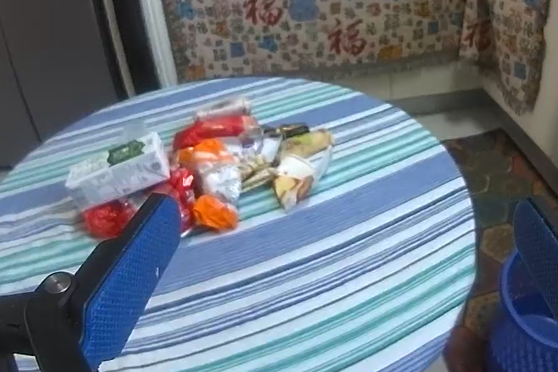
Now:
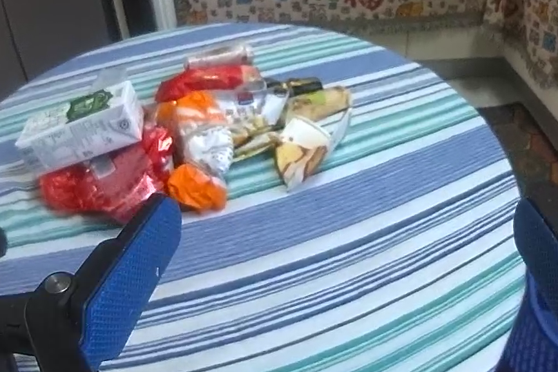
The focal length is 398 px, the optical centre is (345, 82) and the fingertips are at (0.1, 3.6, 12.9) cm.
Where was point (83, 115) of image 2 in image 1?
[122, 160]
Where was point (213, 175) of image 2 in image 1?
[227, 202]
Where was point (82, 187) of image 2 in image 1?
[122, 217]
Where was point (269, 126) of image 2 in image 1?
[267, 163]
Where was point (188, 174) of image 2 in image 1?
[207, 202]
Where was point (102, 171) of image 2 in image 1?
[139, 204]
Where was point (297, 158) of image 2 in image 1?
[291, 187]
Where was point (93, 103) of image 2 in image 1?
[128, 151]
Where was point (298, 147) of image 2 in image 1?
[291, 178]
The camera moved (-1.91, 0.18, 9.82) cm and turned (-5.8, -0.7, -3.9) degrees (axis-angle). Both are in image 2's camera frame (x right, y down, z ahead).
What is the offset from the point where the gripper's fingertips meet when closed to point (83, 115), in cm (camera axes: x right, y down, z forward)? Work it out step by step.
In image 1: (122, 160)
Lens distortion: too large to triangulate
Depth by eye ≈ 27.4 cm
Right of the camera ≈ -21.5 cm
Down from the camera ≈ 2.7 cm
Offset = (right, down, depth) − fingertips = (-21.5, 2.7, 27.4) − (0.1, 3.6, 12.9) = (-21.6, -0.9, 14.5) cm
Is that point where the fingertips would close? no
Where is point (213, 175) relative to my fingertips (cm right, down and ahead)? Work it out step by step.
In image 1: (227, 202)
Lens distortion: too large to triangulate
Depth by eye ≈ 29.7 cm
Right of the camera ≈ -10.4 cm
Down from the camera ≈ 7.3 cm
Offset = (right, down, depth) − fingertips = (-10.4, 7.3, 29.7) − (0.1, 3.6, 12.9) = (-10.5, 3.7, 16.8) cm
Is that point where the fingertips would close? no
